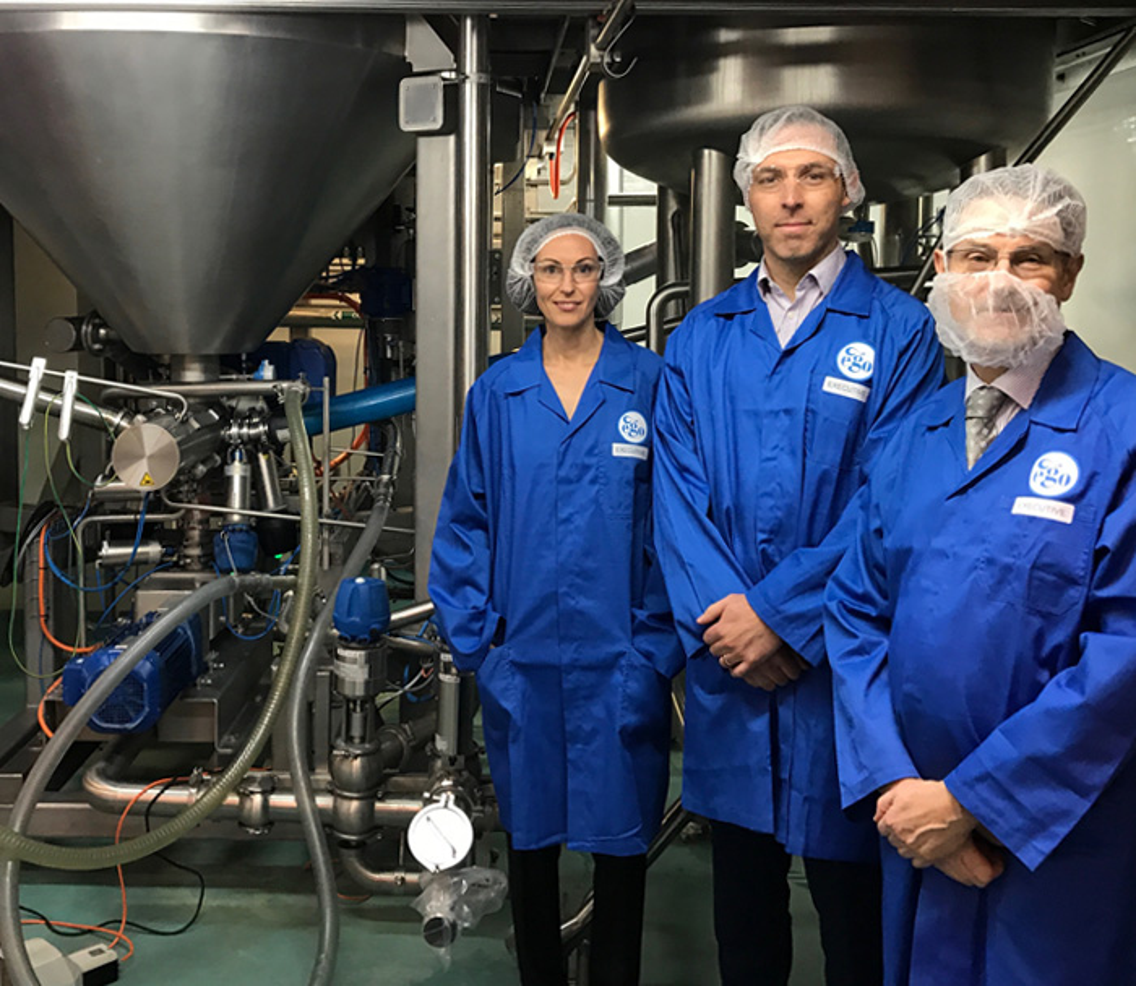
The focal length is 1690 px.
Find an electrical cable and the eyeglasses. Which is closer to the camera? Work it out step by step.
Electrical cable: pixel (17, 565), depth ≈ 406.4 cm
Eyeglasses: pixel (1013, 258), depth ≈ 236.5 cm
Compare the depths: 236.5 < 406.4
Answer: eyeglasses
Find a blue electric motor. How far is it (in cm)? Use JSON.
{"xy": [142, 678], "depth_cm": 333.8}
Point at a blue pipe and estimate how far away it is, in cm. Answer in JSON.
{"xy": [364, 406], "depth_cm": 407.8}
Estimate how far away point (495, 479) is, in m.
2.923
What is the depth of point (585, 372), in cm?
293.0
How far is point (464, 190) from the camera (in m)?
3.199
